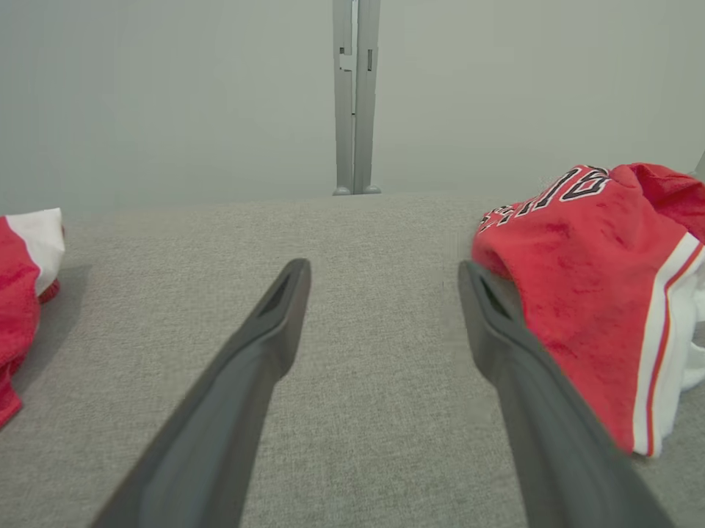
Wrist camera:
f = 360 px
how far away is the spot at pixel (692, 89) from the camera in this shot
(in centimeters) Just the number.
76.7
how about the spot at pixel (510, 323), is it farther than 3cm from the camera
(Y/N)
Y.
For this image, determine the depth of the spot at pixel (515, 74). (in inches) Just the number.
26.6
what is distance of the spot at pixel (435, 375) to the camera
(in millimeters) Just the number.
213
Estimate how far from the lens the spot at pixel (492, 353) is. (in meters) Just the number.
0.080
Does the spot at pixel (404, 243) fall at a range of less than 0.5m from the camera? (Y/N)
Y.
